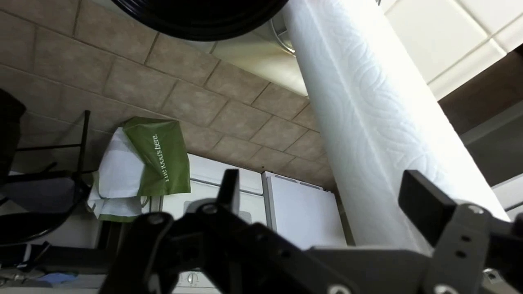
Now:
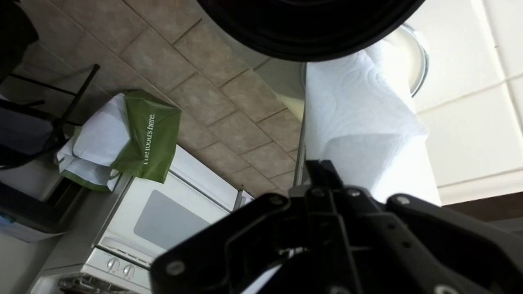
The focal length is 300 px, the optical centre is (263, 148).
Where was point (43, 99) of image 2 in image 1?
[54, 161]
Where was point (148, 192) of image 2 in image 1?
[181, 204]
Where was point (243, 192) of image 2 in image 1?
[266, 172]
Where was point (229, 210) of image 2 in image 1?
[259, 194]
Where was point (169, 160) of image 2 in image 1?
[187, 170]
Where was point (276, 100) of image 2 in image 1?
[258, 77]
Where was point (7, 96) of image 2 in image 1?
[23, 171]
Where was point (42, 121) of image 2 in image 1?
[62, 179]
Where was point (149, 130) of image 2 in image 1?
[158, 150]
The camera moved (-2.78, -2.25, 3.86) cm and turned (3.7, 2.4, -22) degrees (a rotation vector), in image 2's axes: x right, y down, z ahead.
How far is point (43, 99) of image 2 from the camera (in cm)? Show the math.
Match in image 1: (54, 161)
Lens distortion: small
Corrected for the turn = (54, 161) rotated by (-3.7, -2.4, 22) degrees = (43, 97)
Shift in y = 97 - 99 = -2 px, too small to triangulate
Depth by eye ≈ 193.7 cm
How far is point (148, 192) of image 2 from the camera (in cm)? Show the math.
Match in image 1: (181, 204)
Lens distortion: small
Corrected for the turn = (181, 204) rotated by (-3.7, -2.4, 22) degrees = (147, 186)
Shift in y = 186 - 192 = -6 px, too small to triangulate
Depth by eye ≈ 174.9 cm
